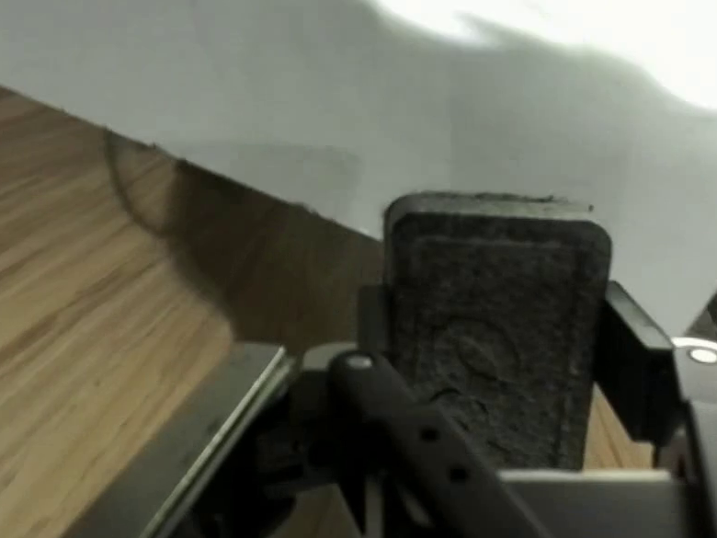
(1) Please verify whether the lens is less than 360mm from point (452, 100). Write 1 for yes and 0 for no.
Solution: 1
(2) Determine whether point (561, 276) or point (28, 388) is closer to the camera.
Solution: Point (561, 276)
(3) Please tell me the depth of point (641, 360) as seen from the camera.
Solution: 135mm
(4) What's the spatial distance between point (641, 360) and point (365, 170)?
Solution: 130mm
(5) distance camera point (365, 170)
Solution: 239mm
